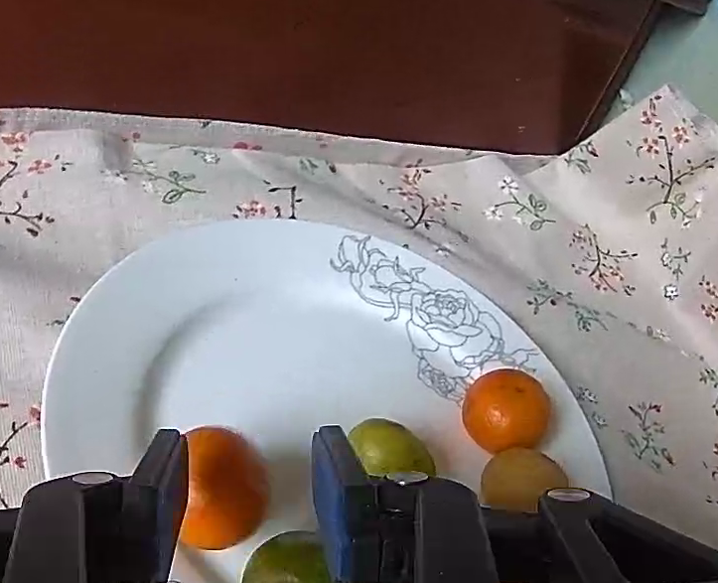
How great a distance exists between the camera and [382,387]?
273 mm

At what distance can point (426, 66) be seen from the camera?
0.352 metres

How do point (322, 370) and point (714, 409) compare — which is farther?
point (714, 409)

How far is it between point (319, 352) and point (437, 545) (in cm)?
18.5

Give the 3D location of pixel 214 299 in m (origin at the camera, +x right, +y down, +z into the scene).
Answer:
(-0.053, 0.003, 0.266)

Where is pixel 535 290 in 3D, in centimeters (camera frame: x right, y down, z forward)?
(8.4, 0.0, 34.4)

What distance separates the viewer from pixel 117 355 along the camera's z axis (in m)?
0.228

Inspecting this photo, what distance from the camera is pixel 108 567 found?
10.1 centimetres

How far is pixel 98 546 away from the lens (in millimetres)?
101

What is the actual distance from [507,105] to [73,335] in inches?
10.70

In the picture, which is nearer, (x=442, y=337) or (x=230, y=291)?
(x=230, y=291)

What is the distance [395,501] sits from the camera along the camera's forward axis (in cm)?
11.4

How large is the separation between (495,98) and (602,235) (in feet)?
0.354

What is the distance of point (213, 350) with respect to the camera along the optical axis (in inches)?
9.97

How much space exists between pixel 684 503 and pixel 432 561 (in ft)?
0.829

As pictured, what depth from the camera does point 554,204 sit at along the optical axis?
1.394 feet

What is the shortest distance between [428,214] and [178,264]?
0.146 meters

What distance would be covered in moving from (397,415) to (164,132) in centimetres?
16.1

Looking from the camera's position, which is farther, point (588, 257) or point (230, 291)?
point (588, 257)

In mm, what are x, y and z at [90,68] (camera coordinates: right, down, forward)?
(-110, -93, 283)

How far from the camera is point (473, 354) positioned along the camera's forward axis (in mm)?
298

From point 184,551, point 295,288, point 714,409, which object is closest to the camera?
point 184,551

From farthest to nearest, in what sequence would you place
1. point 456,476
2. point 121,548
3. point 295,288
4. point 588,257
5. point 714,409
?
point 588,257
point 714,409
point 295,288
point 456,476
point 121,548
